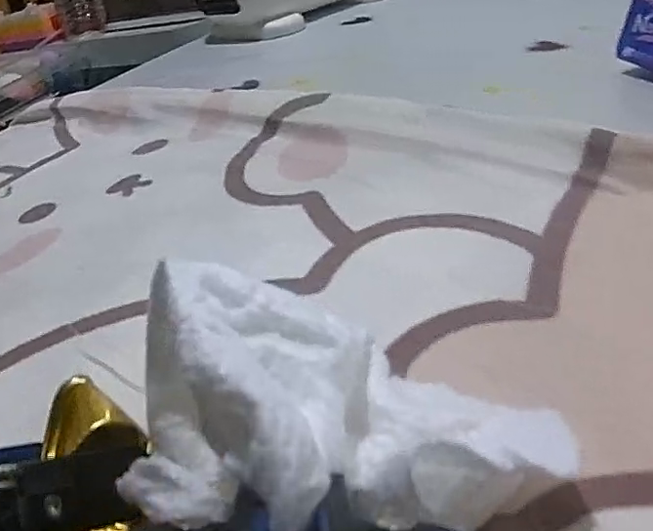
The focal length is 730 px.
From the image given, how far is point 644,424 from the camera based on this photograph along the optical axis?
17.7cm

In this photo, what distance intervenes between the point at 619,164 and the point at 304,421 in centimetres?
22.8

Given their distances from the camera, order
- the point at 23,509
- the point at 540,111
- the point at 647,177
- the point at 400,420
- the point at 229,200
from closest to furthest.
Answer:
the point at 23,509
the point at 400,420
the point at 647,177
the point at 229,200
the point at 540,111

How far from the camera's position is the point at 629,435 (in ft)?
0.575

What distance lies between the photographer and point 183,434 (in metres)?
0.131

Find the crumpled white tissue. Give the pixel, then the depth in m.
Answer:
(282,408), 0.126 m

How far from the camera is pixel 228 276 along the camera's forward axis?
150 millimetres

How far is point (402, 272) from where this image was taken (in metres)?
0.267

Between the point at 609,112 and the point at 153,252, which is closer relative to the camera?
the point at 153,252

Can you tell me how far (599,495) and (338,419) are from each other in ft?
0.247

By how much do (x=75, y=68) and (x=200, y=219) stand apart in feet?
2.254

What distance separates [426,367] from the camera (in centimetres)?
21.8

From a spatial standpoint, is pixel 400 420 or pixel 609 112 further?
pixel 609 112

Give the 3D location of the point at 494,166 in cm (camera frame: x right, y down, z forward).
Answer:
(7.7, -4.6, 32.5)

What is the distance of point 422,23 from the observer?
0.638 m

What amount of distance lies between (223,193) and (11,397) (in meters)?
0.159

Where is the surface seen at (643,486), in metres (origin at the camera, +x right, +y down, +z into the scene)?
(0.078, 0.053, 0.160)

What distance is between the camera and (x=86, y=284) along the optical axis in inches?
12.36
